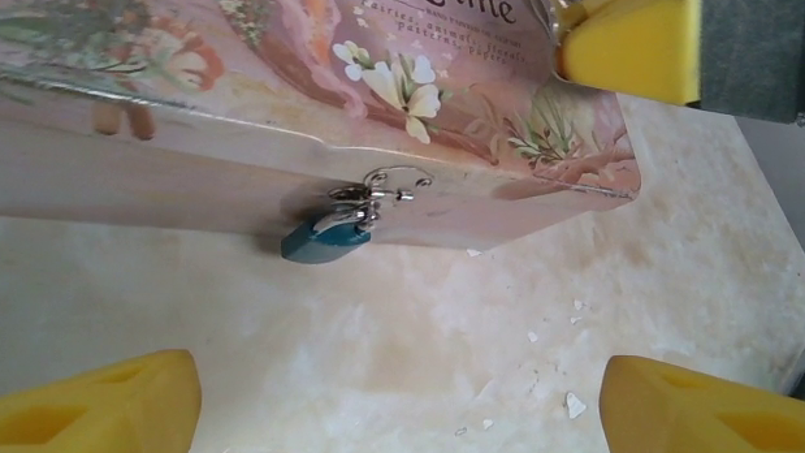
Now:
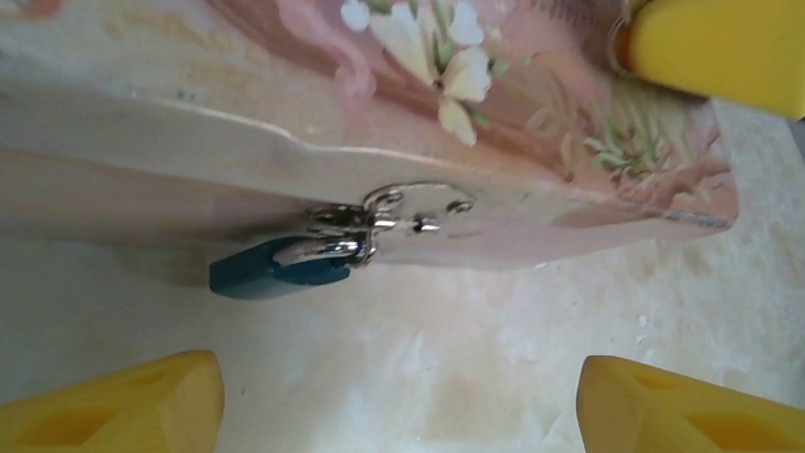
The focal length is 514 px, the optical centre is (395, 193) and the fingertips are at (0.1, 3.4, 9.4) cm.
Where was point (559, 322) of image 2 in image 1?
[493, 302]
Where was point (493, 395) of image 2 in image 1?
[427, 358]
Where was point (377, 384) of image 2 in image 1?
[322, 342]
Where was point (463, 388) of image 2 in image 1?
[399, 351]
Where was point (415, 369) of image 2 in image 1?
[356, 332]
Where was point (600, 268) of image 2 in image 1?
[534, 258]
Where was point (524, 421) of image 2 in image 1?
[457, 381]
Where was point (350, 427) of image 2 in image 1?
[297, 375]
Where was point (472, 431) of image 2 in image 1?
[408, 386]
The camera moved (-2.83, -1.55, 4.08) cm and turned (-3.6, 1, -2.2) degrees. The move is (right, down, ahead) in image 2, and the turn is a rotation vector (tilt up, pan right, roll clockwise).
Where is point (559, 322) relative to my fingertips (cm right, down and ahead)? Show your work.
In image 1: (493, 302)
Lens distortion: small
With the camera's turn undone = (493, 302) rotated by (3.6, -1, 2.2) degrees = (479, 272)
Parallax in x = 479 − 559 = -80 px
Pixels from centre = 479 − 395 = 84 px
Depth = (focal length × move right − pixels from centre × move ahead) / parallax = (514 × (-2.83) − 84 × 4.08) / (-80) = (-1454.62 − 342.72) / (-80) = -1797.34 / (-80) = 22.5 cm
Right of the camera = (x − centre x) × depth / focal length = (559 − 395) × 22.5 / 514 = 7.2 cm
Down from the camera = (y − centre y) × depth / focal length = (322 − 193) × 22.5 / 514 = 5.6 cm
Offset = (right, down, depth) − fingertips = (7.2, 5.6, 22.5) − (0.1, 3.4, 9.4) = (7.1, 2.2, 13.1) cm
Would closing now pinch that exact spot? no
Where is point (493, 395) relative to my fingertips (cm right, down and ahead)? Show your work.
In image 1: (427, 358)
Lens distortion: small
With the camera's turn undone = (427, 358) rotated by (3.6, -1, 2.2) degrees = (412, 324)
Parallax in x = 412 − 493 = -81 px
Pixels from centre = 412 − 395 = 17 px
Depth = (focal length × move right − pixels from centre × move ahead) / parallax = (514 × (-2.83) − 17 × 4.08) / (-81) = (-1454.62 − 69.36) / (-81) = -1523.98 / (-81) = 18.8 cm
Right of the camera = (x − centre x) × depth / focal length = (493 − 395) × 18.8 / 514 = 3.6 cm
Down from the camera = (y − centre y) × depth / focal length = (395 − 193) × 18.8 / 514 = 7.4 cm
Offset = (right, down, depth) − fingertips = (3.6, 7.4, 18.8) − (0.1, 3.4, 9.4) = (3.5, 4.0, 9.4) cm
Would closing now pinch that exact spot? no
